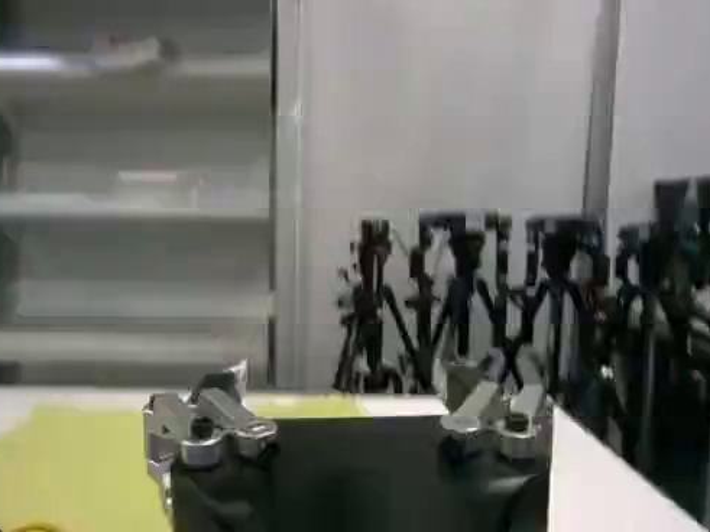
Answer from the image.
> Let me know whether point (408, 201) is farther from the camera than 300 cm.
Nope
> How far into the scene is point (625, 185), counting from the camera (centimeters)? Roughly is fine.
About 182 cm
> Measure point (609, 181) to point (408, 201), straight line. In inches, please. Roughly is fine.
About 29 in
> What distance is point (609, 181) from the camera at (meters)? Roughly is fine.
About 1.79 m
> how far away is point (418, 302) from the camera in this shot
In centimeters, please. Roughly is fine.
About 140 cm
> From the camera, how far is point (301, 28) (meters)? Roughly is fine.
About 1.60 m
